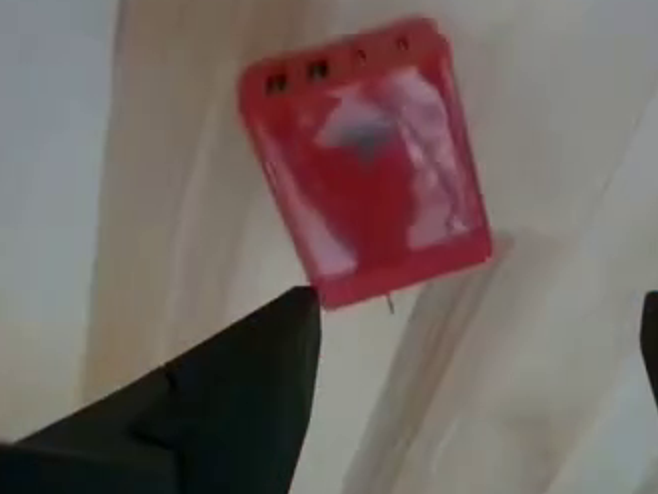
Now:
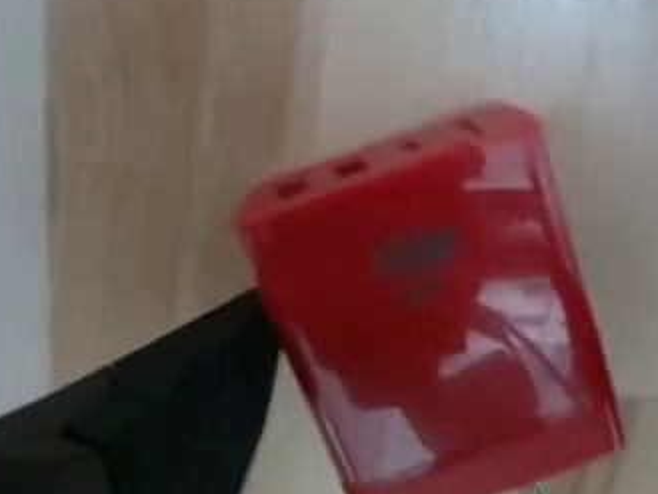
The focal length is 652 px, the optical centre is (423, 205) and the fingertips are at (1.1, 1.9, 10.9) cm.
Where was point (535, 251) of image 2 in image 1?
[441, 141]
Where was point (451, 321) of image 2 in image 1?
[383, 184]
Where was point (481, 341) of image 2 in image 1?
[402, 196]
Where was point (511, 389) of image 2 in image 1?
[418, 225]
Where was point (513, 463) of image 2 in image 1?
[418, 267]
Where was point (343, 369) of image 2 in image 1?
[316, 203]
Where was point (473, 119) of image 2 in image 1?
[408, 37]
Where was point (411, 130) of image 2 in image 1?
[370, 34]
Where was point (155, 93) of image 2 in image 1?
out of view
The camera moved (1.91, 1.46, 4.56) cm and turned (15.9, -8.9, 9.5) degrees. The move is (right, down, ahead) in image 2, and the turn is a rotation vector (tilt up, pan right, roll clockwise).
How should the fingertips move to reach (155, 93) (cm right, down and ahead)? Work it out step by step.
In image 1: out of view, so can't triangulate
Estimated depth ≈ 10.6 cm
Right of the camera = (x − centre x) × depth / focal length = (155 − 423) × 10.6 / 652 = -4.4 cm
Down from the camera = (y − centre y) × depth / focal length = (93 − 205) × 10.6 / 652 = -1.8 cm
From the fingertips = (right, down, depth) − fingertips = (-4.4, -1.8, 10.6) − (1.1, 1.9, 10.9) = (-5.5, -3.7, -0.3) cm
Between the fingers? no
